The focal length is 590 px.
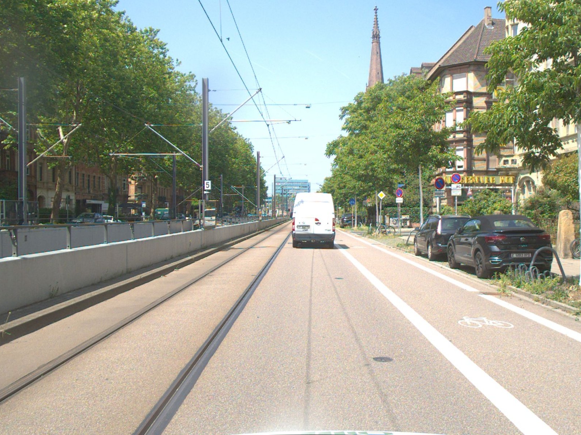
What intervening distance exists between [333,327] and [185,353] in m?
2.36

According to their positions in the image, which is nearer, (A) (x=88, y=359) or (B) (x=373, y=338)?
(A) (x=88, y=359)

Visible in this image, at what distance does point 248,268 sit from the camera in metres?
16.8

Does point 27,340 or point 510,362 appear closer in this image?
point 510,362

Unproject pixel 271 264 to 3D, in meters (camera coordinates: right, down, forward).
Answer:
(-0.58, 1.40, 18.36)

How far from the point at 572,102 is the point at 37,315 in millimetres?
9808

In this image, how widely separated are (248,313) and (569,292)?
233 inches

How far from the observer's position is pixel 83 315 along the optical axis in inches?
361

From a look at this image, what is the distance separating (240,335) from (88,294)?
4.13 m

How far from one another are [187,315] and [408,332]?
3328 millimetres

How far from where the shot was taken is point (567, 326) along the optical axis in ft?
27.4

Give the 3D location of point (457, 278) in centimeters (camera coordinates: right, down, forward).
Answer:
(428, 148, 1484)

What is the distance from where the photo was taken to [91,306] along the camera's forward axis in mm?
9911

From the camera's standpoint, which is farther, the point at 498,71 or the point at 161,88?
the point at 161,88

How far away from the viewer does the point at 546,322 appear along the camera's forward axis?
863 cm

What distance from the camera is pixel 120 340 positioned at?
7.39 m

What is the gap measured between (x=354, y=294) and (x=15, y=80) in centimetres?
2616

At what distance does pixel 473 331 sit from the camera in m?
7.98

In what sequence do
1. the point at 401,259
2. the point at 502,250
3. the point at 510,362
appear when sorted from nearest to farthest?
the point at 510,362 < the point at 502,250 < the point at 401,259

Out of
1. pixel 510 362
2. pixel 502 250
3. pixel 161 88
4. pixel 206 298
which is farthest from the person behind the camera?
pixel 161 88

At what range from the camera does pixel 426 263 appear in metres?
19.3

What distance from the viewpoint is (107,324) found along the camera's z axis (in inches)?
330

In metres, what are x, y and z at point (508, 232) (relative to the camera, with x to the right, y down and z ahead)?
(5.35, 0.34, 14.17)
